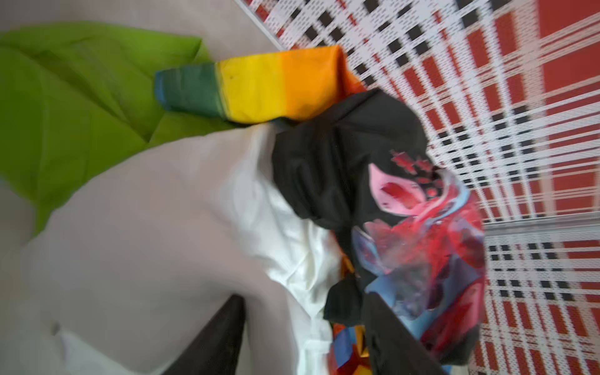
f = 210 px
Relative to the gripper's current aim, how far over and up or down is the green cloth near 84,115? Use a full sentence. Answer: The lateral and vertical move bringing the gripper in line with the green cloth near 84,115 is 5.5 inches to the left and 2.6 inches up.
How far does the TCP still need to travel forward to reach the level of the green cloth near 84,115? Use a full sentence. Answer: The along-axis distance from the fingertips to the green cloth near 84,115 works out to 3.1 inches.
